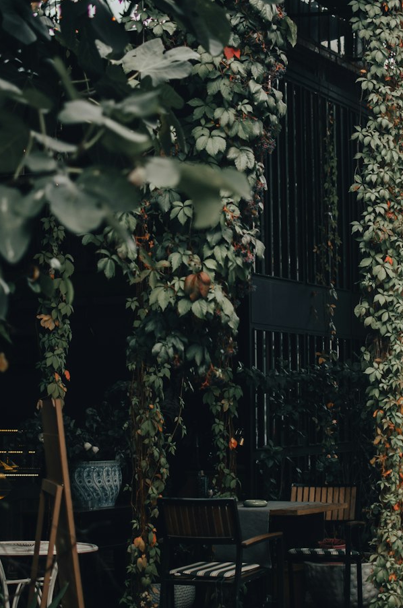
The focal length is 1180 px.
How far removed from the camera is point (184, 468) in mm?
8728

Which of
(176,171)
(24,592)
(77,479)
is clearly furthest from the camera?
(77,479)

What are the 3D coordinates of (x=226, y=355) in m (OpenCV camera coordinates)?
(0.15, 0.30, 6.86)

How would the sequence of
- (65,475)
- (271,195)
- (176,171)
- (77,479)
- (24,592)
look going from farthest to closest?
(271,195) > (77,479) > (24,592) > (65,475) > (176,171)

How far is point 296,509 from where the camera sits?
744cm

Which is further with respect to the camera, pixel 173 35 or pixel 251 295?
pixel 251 295

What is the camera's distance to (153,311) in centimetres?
677

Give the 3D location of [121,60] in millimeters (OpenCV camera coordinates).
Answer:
(-178, -544, 2629)

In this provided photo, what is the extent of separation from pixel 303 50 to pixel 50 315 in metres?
3.48

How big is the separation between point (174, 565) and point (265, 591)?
2.29ft

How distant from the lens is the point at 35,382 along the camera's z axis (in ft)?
32.6

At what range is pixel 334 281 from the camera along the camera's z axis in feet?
33.2

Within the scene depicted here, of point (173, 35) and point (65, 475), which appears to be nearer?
point (65, 475)

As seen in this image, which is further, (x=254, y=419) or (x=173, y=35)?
(x=254, y=419)

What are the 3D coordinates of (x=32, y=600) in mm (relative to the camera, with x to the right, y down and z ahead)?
(-549, 963, 3802)

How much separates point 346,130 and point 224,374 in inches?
161

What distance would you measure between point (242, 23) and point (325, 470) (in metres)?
3.87

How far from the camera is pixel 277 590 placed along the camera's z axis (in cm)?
738

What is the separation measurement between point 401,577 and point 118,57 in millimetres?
5180

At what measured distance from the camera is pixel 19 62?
2.62 meters

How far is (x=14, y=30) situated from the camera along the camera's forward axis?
244 centimetres

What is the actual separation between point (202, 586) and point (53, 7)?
382cm

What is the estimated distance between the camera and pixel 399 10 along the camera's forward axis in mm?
7356
